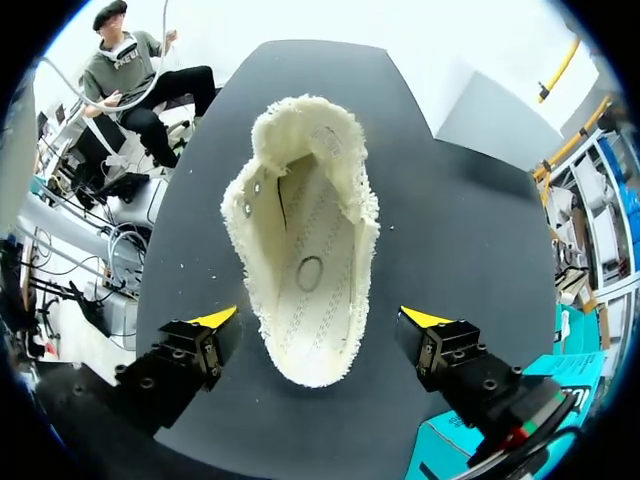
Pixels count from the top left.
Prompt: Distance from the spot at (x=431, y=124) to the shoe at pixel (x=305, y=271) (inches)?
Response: Around 11.7 in

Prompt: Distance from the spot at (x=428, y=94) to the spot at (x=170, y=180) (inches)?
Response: Around 16.3 in

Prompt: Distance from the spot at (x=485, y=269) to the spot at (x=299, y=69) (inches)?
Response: Around 18.1 in

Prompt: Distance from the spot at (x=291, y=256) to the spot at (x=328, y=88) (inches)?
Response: Around 11.4 in

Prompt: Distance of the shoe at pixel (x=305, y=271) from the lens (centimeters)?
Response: Around 18.4 cm

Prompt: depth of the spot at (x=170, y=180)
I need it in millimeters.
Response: Around 222 mm

